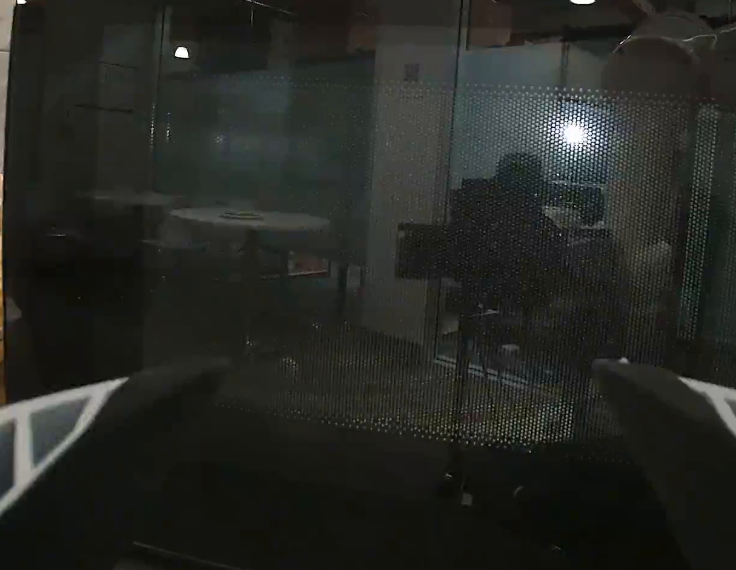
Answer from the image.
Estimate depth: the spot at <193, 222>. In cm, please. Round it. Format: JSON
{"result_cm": 25}
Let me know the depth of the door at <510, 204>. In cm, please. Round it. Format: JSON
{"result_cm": 22}
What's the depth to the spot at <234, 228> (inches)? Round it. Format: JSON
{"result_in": 10}
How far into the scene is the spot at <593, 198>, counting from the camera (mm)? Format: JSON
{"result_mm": 211}
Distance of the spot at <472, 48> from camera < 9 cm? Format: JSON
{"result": false}
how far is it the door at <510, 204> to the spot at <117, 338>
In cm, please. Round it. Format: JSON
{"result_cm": 18}
